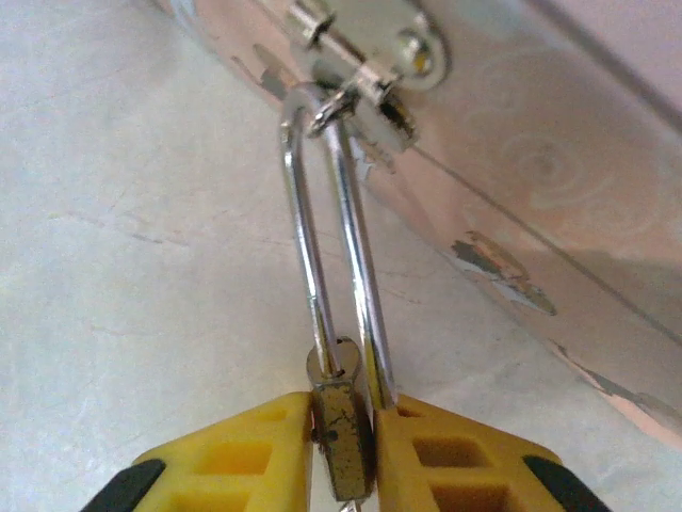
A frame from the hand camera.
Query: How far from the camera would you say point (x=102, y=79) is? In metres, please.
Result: It's roughly 0.117 metres from the lens.
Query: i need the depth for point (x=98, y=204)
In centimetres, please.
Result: Roughly 11.5 centimetres from the viewpoint.
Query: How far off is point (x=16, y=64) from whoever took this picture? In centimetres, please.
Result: Somewhere near 11.7 centimetres.
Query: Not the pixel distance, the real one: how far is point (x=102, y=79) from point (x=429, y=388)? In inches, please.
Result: Around 5.0 inches, point to point.
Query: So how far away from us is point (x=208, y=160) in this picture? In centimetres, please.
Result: Roughly 11.7 centimetres from the viewpoint.
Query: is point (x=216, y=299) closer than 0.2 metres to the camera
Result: Yep.
